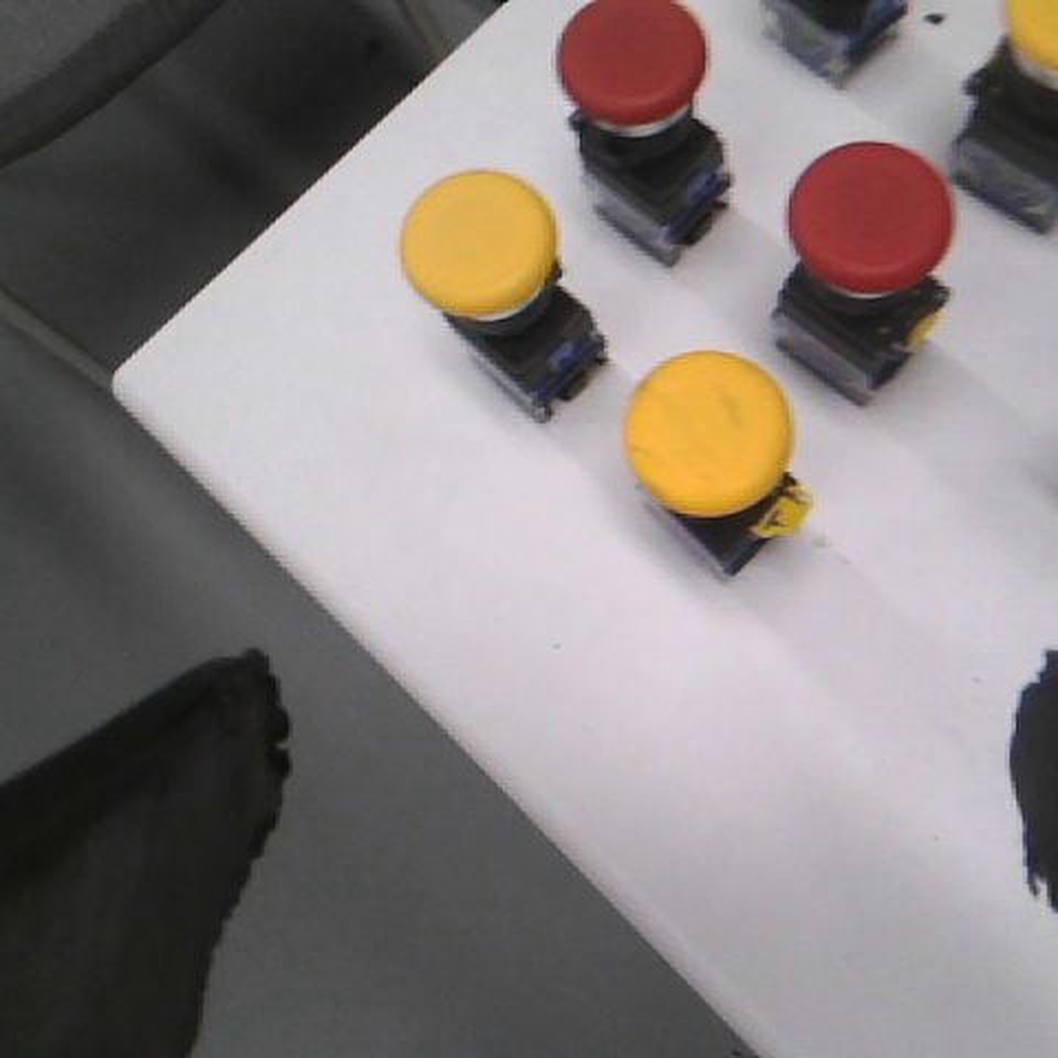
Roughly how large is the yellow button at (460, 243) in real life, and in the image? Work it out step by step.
Physical span ≈ 3.8 cm
Edges: (402, 243), (556, 243)
Span in pixels = 556 − 402 = 154 px
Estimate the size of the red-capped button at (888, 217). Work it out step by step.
Physical span ≈ 3.9 cm
Edges: (787, 217), (953, 217)
Span in pixels = 953 − 787 = 166 px
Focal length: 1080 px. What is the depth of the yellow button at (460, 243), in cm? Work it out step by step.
Depth = focal length × physical span ÷ span in pixels = 1080 × 3.8 ÷ 154 = 26.6 cm
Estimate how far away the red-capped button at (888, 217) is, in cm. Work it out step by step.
Depth = focal length × physical span ÷ span in pixels = 1080 × 3.9 ÷ 166 = 25.4 cm
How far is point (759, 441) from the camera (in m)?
0.243
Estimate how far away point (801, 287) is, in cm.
28.0
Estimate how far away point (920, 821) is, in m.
0.280
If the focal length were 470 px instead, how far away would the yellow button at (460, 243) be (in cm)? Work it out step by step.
Depth = focal length × physical span ÷ span in pixels = 470 × 3.8 ÷ 154 = 11.6 cm
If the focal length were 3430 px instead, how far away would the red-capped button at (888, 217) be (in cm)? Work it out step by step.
Depth = focal length × physical span ÷ span in pixels = 3430 × 3.9 ÷ 166 = 80.6 cm
